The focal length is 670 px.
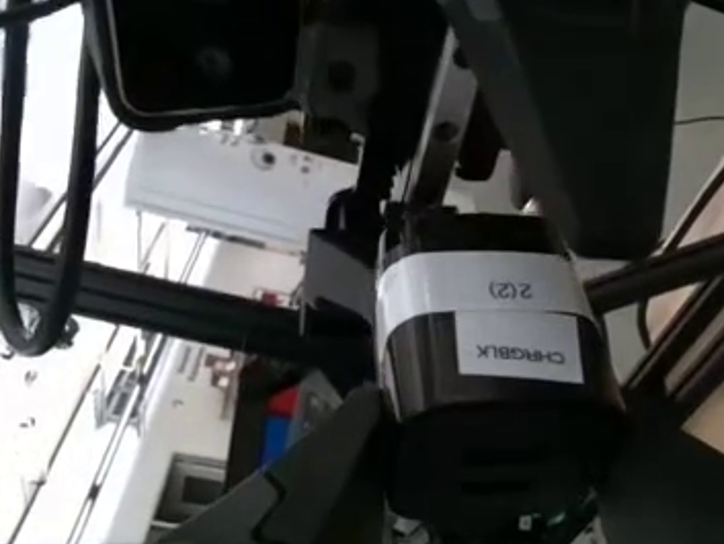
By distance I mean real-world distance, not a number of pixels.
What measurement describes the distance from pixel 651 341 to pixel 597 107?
0.557 m

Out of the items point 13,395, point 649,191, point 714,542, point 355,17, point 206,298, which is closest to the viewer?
point 714,542

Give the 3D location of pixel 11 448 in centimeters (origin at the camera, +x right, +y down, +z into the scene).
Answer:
(-200.2, 101.8, 398.7)

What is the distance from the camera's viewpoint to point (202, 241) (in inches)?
187.00

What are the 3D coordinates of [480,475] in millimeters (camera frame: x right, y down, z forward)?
(17, 29, 94)

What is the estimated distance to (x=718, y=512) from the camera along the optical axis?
2.46 inches

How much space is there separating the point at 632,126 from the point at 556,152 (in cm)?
1.3

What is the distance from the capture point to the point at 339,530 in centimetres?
6.8

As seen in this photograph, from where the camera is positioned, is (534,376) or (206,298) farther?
(206,298)

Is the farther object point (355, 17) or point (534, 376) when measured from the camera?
point (355, 17)

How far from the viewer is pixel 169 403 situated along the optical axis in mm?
4317

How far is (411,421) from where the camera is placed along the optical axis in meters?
0.090

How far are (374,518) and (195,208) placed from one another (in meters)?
4.436

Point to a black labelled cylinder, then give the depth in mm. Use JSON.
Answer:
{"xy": [478, 352], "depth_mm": 91}

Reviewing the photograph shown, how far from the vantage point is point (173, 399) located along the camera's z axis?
14.203ft

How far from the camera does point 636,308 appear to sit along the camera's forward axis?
62.7 cm

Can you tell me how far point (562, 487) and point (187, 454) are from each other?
4.418m

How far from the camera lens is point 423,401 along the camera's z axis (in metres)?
0.089
